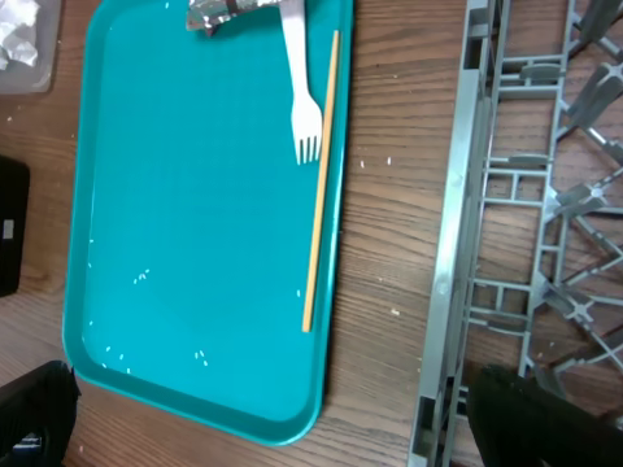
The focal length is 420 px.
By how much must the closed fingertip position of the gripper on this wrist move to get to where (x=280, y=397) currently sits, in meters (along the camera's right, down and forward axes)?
(-0.016, 0.101, 0.252)

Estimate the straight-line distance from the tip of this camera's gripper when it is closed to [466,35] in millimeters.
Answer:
191

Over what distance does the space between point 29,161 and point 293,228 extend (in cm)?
37.7

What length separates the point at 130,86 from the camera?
0.425 meters

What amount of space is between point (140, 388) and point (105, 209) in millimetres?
189

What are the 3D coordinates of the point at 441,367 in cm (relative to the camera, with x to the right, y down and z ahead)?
(6.2, 6.4, 20.8)

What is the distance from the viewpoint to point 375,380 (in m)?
0.322

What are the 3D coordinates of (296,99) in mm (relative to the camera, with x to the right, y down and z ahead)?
(-13, -108, 339)

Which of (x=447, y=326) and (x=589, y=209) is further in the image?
(x=589, y=209)

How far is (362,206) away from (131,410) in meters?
0.313

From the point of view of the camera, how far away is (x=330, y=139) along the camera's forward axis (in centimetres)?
33.2

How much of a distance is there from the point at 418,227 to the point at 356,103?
0.109 metres

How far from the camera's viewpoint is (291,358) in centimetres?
34.4

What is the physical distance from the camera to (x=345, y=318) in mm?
332

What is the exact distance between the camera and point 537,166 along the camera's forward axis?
0.904ft

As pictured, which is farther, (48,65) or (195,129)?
(48,65)

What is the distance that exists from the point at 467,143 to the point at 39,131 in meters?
0.502

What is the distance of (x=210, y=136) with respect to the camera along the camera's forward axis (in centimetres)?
38.3

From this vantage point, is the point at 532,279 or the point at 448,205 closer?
the point at 448,205

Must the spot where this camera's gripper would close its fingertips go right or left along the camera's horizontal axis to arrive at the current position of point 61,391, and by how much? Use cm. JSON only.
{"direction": "left", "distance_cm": 4.4}

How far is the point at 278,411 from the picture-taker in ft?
1.138

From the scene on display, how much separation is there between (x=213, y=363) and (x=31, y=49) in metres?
0.426

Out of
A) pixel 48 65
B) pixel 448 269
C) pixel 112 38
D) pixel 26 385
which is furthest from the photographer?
pixel 48 65

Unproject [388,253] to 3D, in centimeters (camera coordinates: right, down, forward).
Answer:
(5.7, 1.5, 32.1)

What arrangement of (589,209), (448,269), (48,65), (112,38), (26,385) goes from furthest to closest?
(48,65)
(112,38)
(589,209)
(448,269)
(26,385)

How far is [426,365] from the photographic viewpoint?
0.689ft

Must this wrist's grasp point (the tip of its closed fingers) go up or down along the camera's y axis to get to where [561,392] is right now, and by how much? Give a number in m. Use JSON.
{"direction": "down", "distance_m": 0.056}
